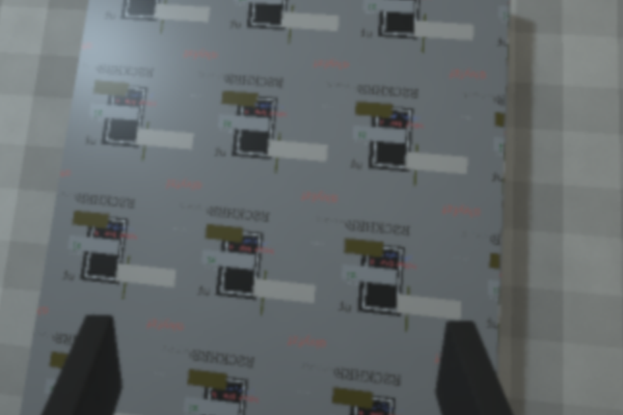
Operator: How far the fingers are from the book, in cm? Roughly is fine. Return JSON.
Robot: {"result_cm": 8}
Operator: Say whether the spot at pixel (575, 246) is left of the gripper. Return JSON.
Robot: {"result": false}
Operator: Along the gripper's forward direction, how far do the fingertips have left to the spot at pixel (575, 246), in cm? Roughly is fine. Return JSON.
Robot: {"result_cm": 9}
